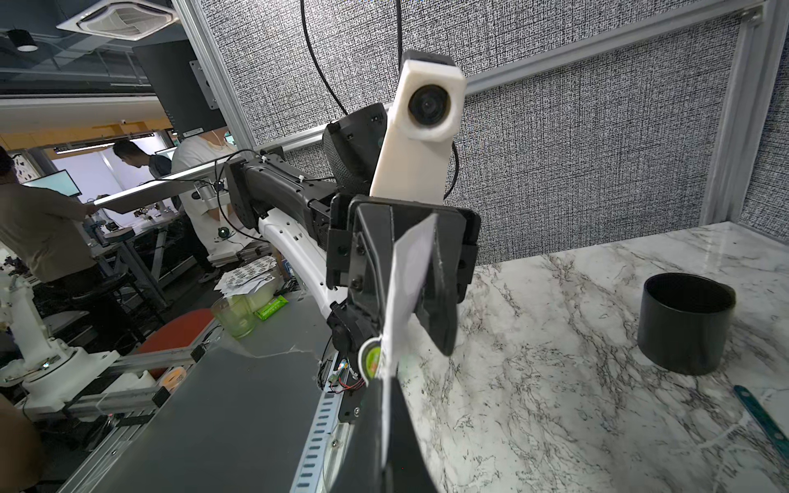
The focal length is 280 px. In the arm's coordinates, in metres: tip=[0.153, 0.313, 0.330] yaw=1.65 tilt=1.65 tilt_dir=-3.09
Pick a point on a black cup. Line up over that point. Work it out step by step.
Black cup: at (683, 317)
Spot straight below the gripper: below the picture
Error right in the picture ≈ 0.326 m
Error up in the picture ≈ 0.215 m
Picture right, in the arm's axes = (cos(yaw), sin(yaw)) = (cos(1.65), sin(1.65)) = (-0.079, 0.997)
Picture up, in the arm's axes = (-sin(yaw), cos(yaw)) = (-0.997, -0.079)
Move = error right * picture right + error up * picture up = 0.326 * (-0.079, 0.997) + 0.215 * (-0.997, -0.079) = (-0.240, 0.308) m
New position = tip + move = (0.153, 0.313) + (-0.240, 0.308) = (-0.087, 0.621) m
Distance to move = sqrt((-0.240)^2 + 0.308^2) = 0.390 m
Lined up before moving (within 0.02 m)? 0.390 >= 0.02, so no
